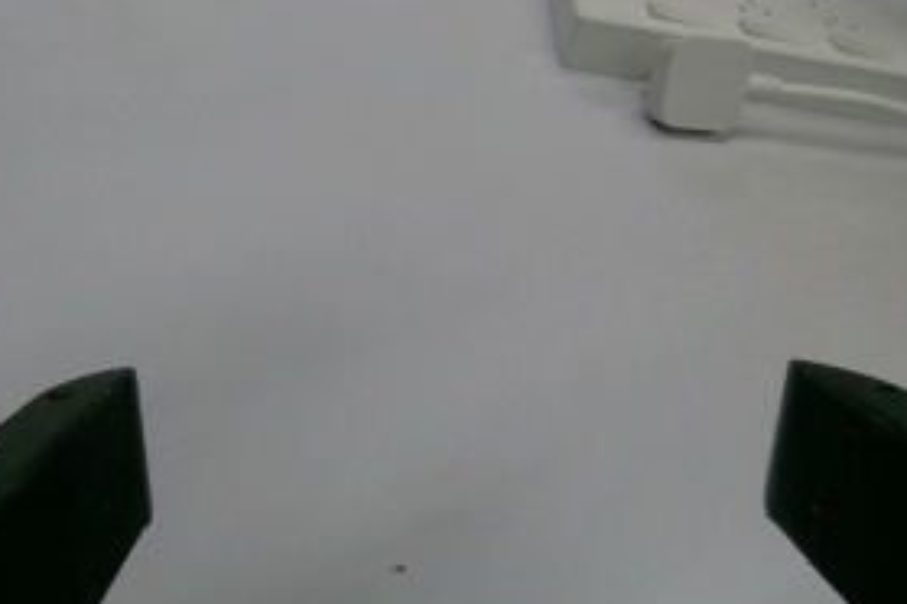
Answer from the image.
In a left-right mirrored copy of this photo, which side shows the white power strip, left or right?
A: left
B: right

A: left

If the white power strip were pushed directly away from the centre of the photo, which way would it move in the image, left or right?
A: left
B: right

B: right

